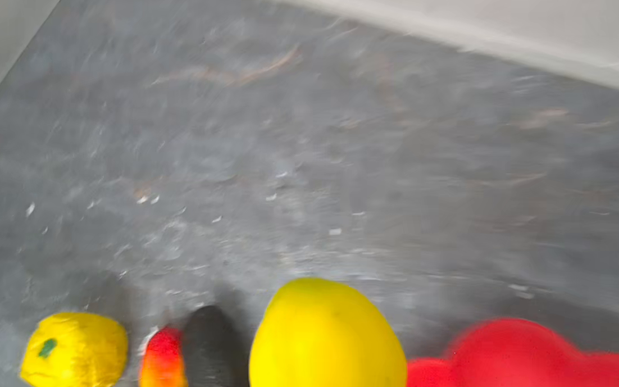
viewer distance to pixel [607, 197]: 31.7 cm
farther from lens, pixel [28, 372] or pixel [179, 117]: pixel [179, 117]
estimated depth of pixel [600, 346]: 27.1 cm
distance pixel [607, 197] to pixel [600, 346]: 12.2 cm
farther from camera (pixel [71, 250] vs pixel [498, 277]): pixel [71, 250]
